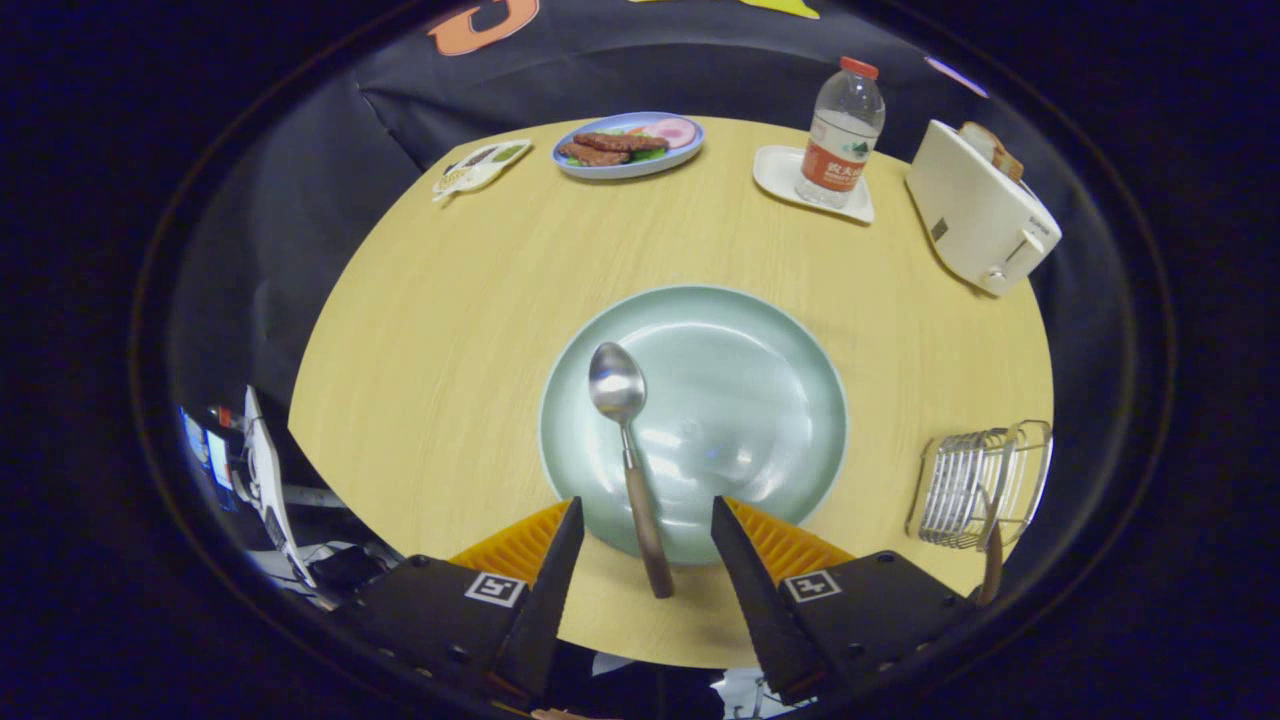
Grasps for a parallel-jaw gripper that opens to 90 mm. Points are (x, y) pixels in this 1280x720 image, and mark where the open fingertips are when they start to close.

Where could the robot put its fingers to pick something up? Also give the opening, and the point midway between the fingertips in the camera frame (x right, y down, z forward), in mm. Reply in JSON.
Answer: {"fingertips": [[616, 500], [667, 490]], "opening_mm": 34, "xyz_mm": [-5, 95, 191]}

